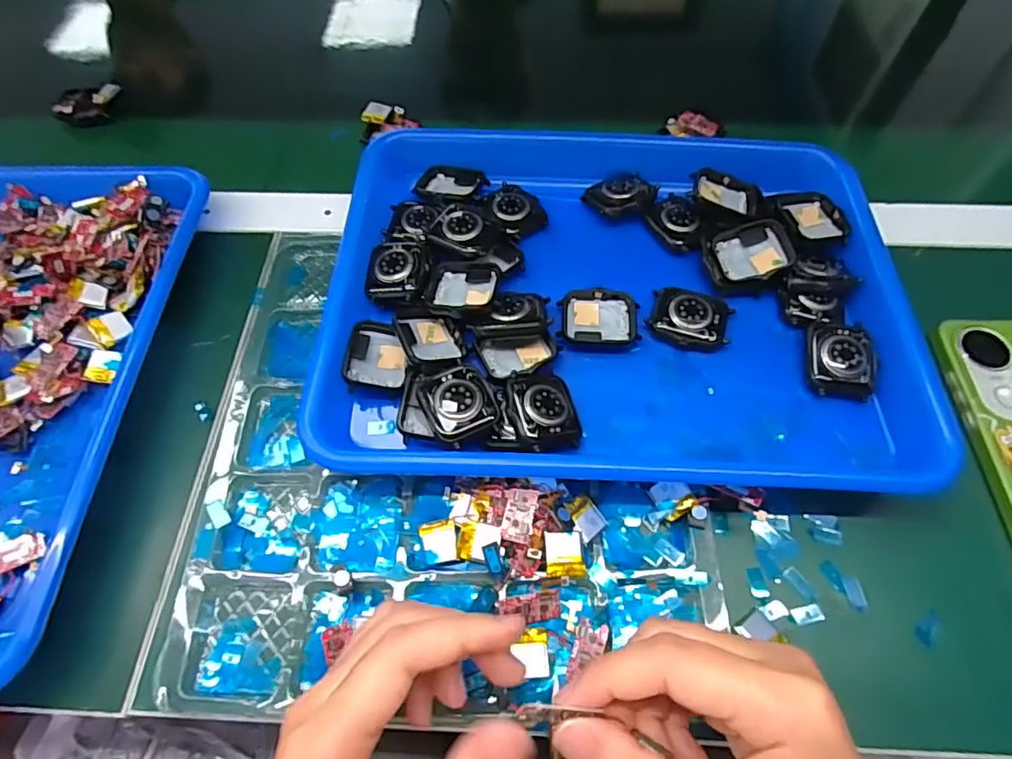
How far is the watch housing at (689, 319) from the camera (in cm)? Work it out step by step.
Endpoints: (646, 321), (727, 340)
Physical span: about 4.8 cm
Apparent span = sqrt((727 - 646)^2 + (340 - 321)^2) = 83 px
Focal length: about 540 px
Depth = focal length * physical span / apparent span = 540 * 4.8 / 83 = 31.2 cm
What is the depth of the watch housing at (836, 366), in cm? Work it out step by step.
Endpoints: (841, 323), (841, 398)
Physical span: about 4.2 cm
Apparent span = 398 - 323 = 75 px
Depth = focal length * physical span / apparent span = 540 * 4.2 / 75 = 30.2 cm
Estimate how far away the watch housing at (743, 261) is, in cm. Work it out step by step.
Endpoints: (707, 273), (792, 245)
Physical span: about 5.4 cm
Apparent span = sqrt((792 - 707)^2 + (273 - 245)^2) = 89 px
Depth = focal length * physical span / apparent span = 540 * 5.4 / 89 = 32.8 cm
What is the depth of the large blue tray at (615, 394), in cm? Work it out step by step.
Endpoints: (299, 411), (964, 435)
Physical span: about 40.4 cm
Apparent span = sqrt((964 - 299)^2 + (435 - 411)^2) = 665 px
Depth = focal length * physical span / apparent span = 540 * 40.4 / 665 = 32.8 cm
